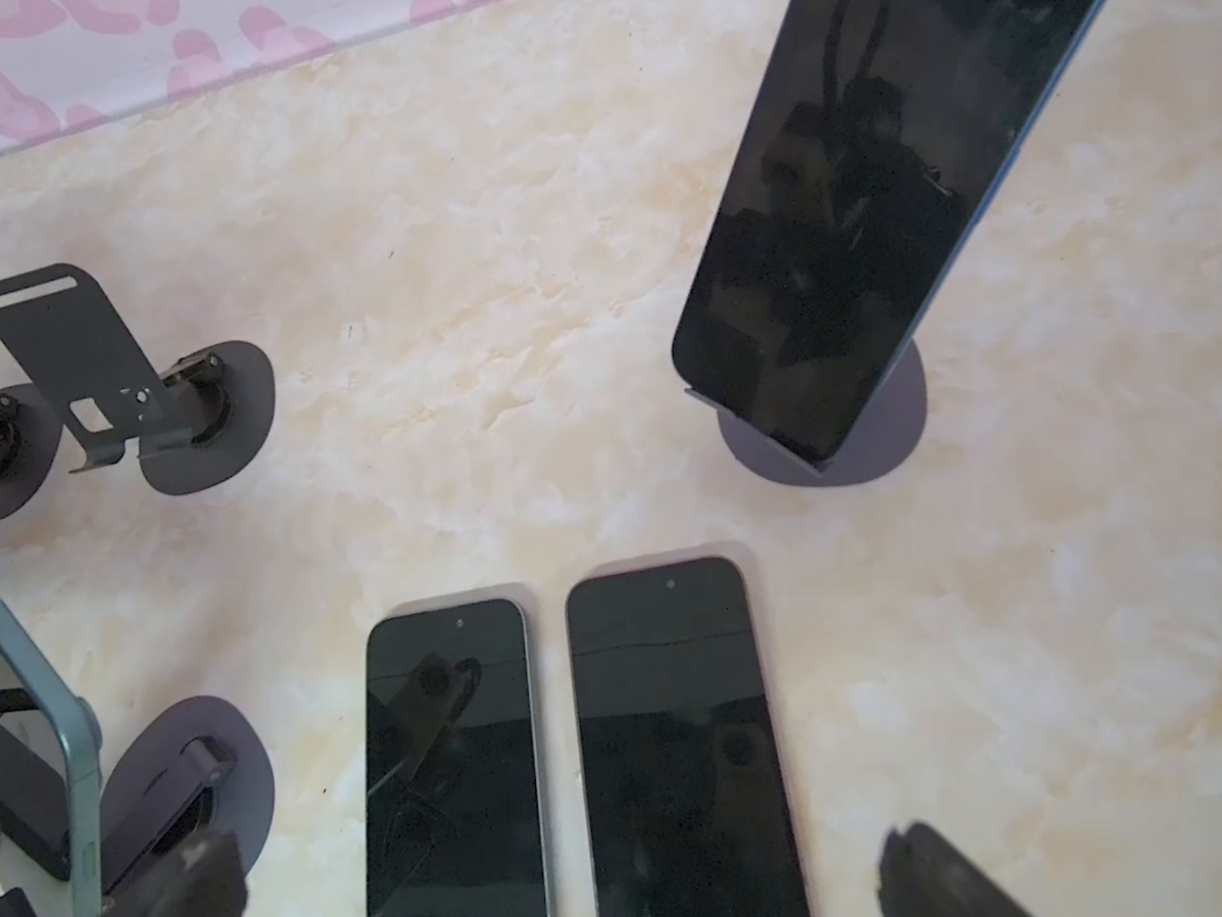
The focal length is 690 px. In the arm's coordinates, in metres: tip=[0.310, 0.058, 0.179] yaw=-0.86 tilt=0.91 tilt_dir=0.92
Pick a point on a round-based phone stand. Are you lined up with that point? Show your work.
Round-based phone stand: pixel (191, 772)
Going straight down, the gripper lands at: (671, 825)
Offset right in the picture ≈ -0.194 m
Offset up in the picture ≈ 0.019 m
Picture right, in the arm's axes = (cos(yaw), sin(yaw)) = (cos(-0.86), sin(-0.86)) = (0.652, -0.758)
Picture up, in the arm's axes = (-sin(yaw), cos(yaw)) = (0.758, 0.652)
Move = offset right * picture right + offset up * picture up = -0.194 * (0.652, -0.758) + 0.019 * (0.758, 0.652) = (-0.112, 0.159) m
New position = tip + move = (0.310, 0.058) + (-0.112, 0.159) = (0.198, 0.217) m
Length of the move = sqrt((-0.112)^2 + 0.159^2) = 0.194 m
Lined up (within 0.02 m)? 0.194 >= 0.02, so no
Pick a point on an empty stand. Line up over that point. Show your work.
Empty stand: pixel (79, 358)
Going straight down, the gripper lands at: (671, 825)
Offset right in the picture ≈ -0.232 m
Offset up in the picture ≈ 0.172 m
Picture right, in the arm's axes = (cos(yaw), sin(yaw)) = (cos(-0.86), sin(-0.86)) = (0.652, -0.758)
Picture up, in the arm's axes = (-sin(yaw), cos(yaw)) = (0.758, 0.652)
Move = offset right * picture right + offset up * picture up = -0.232 * (0.652, -0.758) + 0.172 * (0.758, 0.652) = (-0.021, 0.288) m
New position = tip + move = (0.310, 0.058) + (-0.021, 0.288) = (0.289, 0.346) m
Length of the move = sqrt((-0.021)^2 + 0.288^2) = 0.289 m
Already lined up (within 0.02 m)? 0.289 >= 0.02, so no
